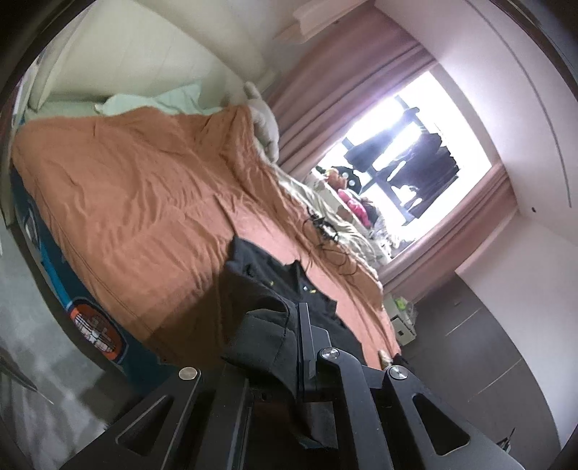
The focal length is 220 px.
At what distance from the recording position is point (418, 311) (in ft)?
6.739

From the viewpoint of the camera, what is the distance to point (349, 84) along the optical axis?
138.1cm

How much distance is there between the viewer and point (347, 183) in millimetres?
2360

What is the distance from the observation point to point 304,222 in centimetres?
111.1

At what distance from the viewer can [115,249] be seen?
0.289 meters

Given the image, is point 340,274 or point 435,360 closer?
point 340,274

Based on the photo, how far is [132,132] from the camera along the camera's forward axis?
51.1 centimetres

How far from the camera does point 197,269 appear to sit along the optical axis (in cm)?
42.8

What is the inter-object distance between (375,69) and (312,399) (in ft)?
6.856

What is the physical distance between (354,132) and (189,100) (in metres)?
2.126

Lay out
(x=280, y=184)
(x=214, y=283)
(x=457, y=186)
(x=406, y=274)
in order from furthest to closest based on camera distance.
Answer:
(x=457, y=186) → (x=406, y=274) → (x=280, y=184) → (x=214, y=283)

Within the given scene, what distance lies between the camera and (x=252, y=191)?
0.947 meters

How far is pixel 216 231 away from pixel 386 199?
263.4cm

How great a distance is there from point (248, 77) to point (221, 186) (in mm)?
1125

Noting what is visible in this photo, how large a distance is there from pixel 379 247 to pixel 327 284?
1345 mm

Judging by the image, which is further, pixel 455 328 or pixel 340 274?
pixel 455 328

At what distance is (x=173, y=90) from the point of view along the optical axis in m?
0.704

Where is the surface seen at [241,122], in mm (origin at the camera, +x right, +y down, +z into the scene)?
(-239, -622, 927)

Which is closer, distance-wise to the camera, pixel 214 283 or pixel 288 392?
pixel 288 392

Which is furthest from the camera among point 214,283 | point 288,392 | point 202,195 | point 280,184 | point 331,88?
point 331,88

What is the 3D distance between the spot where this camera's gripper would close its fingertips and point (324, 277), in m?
0.864

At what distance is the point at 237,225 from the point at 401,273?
5.946ft

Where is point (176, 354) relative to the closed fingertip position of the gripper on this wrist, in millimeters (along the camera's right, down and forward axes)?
(-172, 120, 147)

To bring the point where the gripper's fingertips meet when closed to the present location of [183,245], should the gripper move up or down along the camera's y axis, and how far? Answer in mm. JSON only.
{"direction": "up", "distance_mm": 47}

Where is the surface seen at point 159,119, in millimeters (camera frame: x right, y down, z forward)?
(-465, -470, 586)

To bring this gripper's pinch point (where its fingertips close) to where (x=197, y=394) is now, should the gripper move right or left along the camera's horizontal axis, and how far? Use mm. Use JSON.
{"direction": "left", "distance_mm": 32}

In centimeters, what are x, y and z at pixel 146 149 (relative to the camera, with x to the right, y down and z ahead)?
(-45.4, -32.2, 53.5)
